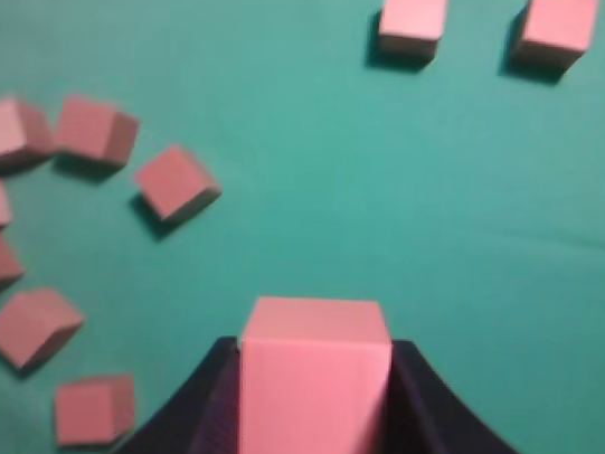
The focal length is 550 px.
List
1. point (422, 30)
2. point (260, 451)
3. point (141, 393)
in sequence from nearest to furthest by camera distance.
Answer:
point (260, 451) → point (422, 30) → point (141, 393)

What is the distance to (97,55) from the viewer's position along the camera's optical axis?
32.9cm

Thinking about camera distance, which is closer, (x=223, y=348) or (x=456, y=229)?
(x=223, y=348)

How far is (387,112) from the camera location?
304mm

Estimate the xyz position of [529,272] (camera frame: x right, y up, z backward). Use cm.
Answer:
(12.1, -2.4, -29.2)

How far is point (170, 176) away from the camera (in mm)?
290

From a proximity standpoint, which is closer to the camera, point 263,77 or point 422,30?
point 422,30

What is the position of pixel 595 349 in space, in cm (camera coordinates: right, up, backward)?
(15.4, -6.4, -28.8)

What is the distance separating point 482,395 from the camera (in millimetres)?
294

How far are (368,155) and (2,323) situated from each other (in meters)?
0.217

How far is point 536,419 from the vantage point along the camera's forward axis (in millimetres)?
291

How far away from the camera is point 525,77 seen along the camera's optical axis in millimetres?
294

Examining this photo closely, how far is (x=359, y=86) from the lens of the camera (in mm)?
309

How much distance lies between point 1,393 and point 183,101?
20.2 cm

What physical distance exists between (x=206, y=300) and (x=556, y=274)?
19.2 cm

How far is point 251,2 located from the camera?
1.058 ft

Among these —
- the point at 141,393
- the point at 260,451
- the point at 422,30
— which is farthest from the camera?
the point at 141,393

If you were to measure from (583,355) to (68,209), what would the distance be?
29.8 cm

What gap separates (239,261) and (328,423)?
210 millimetres

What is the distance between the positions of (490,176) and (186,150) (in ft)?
0.546

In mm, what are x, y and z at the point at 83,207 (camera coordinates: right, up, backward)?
(-128, 12, -326)

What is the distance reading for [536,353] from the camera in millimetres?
291

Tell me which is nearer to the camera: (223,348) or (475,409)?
(223,348)
